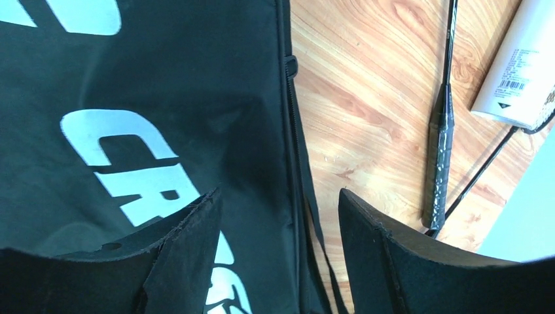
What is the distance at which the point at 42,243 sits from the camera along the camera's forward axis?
170 mm

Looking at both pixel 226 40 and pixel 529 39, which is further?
pixel 529 39

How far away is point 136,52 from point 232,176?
0.104 meters

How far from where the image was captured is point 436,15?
0.271m

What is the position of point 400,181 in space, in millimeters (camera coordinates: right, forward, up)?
(145, 347, -27)

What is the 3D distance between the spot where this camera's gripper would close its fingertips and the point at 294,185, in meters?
0.096

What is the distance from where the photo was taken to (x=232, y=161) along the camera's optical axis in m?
0.212

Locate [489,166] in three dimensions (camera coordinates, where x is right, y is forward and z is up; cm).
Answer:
(34.6, 46.9, -1.1)

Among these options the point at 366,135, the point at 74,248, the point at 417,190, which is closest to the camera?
the point at 74,248

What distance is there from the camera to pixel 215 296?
255 mm

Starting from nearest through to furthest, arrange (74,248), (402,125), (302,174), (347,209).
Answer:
(347,209) < (74,248) < (302,174) < (402,125)

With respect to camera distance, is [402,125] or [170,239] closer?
[170,239]

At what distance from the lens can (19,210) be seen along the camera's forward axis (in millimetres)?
155

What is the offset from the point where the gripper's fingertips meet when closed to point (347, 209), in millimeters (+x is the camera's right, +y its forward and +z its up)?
(30, -25, -4)

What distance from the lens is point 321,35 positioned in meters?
0.215

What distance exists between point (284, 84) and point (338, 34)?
6.5 centimetres

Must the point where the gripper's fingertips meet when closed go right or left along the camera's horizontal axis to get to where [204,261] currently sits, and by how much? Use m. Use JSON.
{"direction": "left", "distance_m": 0.030}

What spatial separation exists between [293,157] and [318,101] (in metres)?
0.051

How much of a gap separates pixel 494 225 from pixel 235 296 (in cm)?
64.4

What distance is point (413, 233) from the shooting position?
0.287 ft

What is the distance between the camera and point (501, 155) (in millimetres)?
481

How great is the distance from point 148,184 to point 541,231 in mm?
751

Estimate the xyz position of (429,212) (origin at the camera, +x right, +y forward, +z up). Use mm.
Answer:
(201, 387, -73)

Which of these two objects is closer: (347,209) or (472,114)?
(347,209)

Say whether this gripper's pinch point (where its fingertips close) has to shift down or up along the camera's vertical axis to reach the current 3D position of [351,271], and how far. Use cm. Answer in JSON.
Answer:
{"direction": "down", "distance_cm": 3.0}

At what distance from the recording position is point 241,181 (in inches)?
8.72

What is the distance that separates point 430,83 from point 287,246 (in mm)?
232
